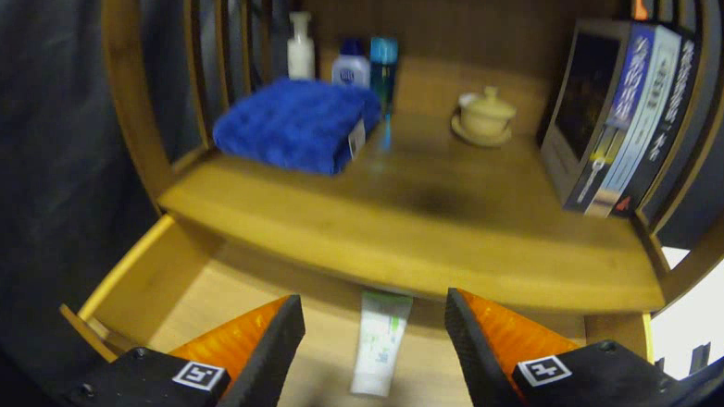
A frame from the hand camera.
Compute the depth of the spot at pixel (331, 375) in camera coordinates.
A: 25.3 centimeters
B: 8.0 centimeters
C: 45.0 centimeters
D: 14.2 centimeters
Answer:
A
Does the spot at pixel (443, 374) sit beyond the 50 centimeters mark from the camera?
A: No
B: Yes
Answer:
A
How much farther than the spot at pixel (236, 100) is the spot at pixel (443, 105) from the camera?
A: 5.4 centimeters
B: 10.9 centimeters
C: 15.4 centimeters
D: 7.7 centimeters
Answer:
B
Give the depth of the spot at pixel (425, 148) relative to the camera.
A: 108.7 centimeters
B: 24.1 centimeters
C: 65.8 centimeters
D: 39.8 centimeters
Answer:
D
